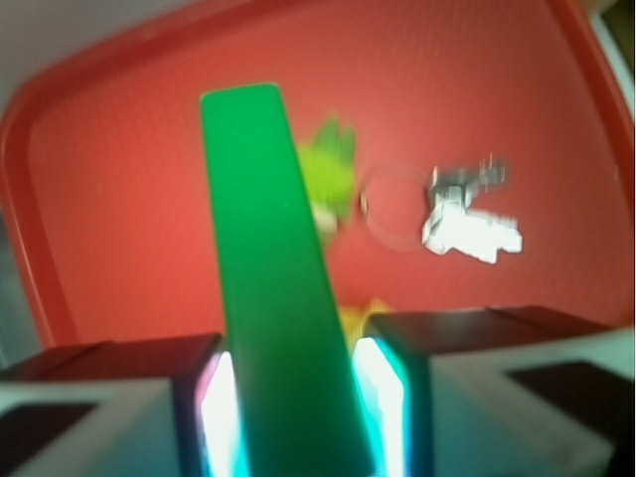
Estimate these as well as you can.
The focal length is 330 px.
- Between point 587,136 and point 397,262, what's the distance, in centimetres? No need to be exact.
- 16cm
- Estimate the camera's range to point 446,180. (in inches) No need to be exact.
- 8in
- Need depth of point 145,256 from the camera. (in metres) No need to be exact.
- 0.23m
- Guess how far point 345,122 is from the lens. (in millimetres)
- 215mm
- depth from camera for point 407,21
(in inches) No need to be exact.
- 8in
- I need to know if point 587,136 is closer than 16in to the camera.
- yes
